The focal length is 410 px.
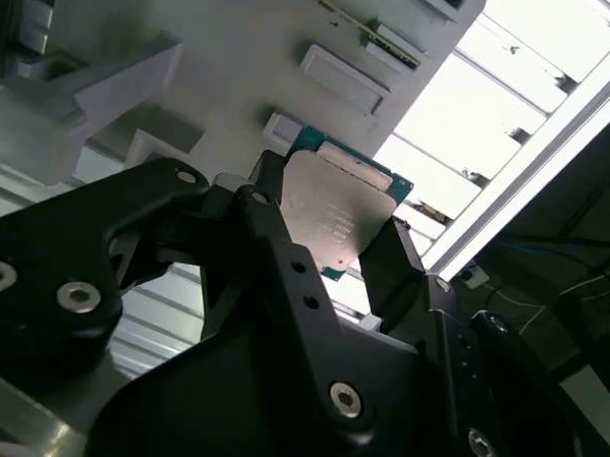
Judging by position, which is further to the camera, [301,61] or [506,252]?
[506,252]

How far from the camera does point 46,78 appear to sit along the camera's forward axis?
0.775ft

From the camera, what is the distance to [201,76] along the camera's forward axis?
10.02 inches

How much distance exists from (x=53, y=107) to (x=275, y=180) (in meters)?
0.08

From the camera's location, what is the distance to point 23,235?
0.223 ft

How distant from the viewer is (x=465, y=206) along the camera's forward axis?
12.00 inches

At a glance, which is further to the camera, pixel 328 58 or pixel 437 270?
pixel 437 270

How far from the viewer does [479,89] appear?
0.26 m

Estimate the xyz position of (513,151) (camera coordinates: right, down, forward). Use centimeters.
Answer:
(14.6, -5.4, 28.0)

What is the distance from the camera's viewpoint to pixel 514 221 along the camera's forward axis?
121.6 centimetres

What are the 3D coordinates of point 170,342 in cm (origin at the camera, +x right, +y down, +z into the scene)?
(-13.5, 11.4, 40.5)

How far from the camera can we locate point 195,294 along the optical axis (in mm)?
368

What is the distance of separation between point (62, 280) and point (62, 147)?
9.3 centimetres

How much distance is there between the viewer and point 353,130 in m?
0.27

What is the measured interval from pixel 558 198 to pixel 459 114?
3.624 ft

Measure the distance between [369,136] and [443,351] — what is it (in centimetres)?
20.3

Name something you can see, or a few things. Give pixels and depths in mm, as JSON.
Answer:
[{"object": "cpu", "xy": [336, 218], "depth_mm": 151}]

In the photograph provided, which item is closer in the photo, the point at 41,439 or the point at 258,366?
the point at 41,439
